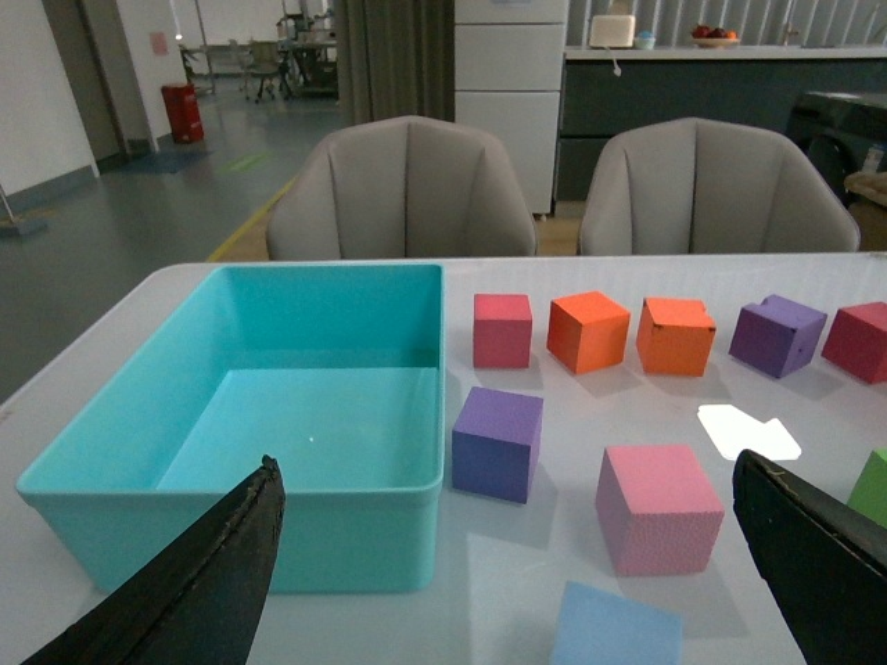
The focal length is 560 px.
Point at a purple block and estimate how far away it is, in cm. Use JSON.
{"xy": [496, 430], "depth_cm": 40.2}
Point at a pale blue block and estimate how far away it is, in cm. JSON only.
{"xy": [604, 629], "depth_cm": 27.1}
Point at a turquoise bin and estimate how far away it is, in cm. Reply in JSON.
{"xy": [306, 366], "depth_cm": 58.5}
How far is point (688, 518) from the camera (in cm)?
33.6
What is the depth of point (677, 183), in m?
1.002
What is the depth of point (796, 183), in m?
0.956
